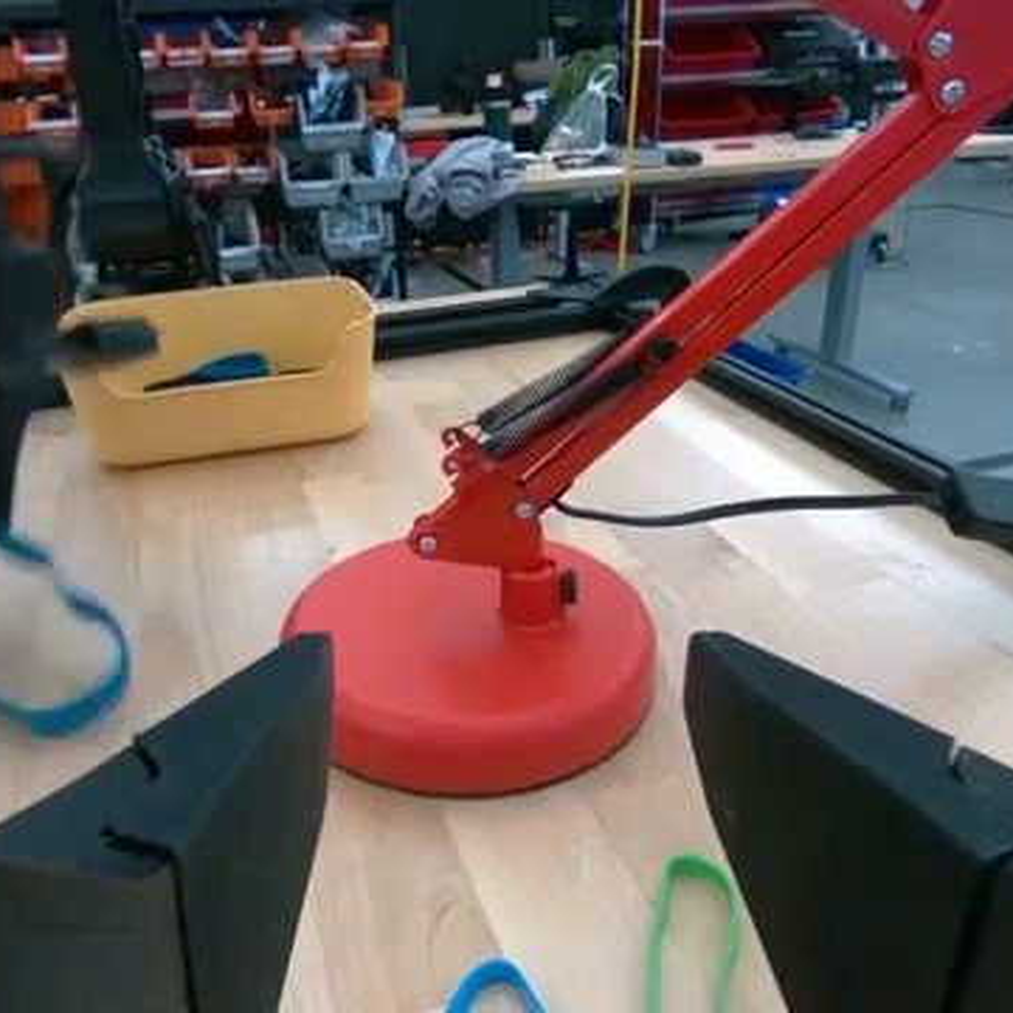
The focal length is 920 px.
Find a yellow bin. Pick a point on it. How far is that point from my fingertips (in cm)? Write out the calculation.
Where the fingertips would meet: at (506, 665), depth ≈ 10.9 cm
Yellow bin: at (305, 322), depth ≈ 67.4 cm
Forward = object depth - fingertip depth = 67.4 - 10.9 = 56.5 cm
Right of the fingertips ≈ -9.3 cm
Down from the fingertips ≈ -15.7 cm
Total distance = √(forward² + right² + down²) = √(56.5² + (-9.3)² + (-15.7)²) = 59.4 cm
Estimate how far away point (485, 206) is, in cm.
220.4
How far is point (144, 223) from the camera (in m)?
0.637
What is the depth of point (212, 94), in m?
2.075
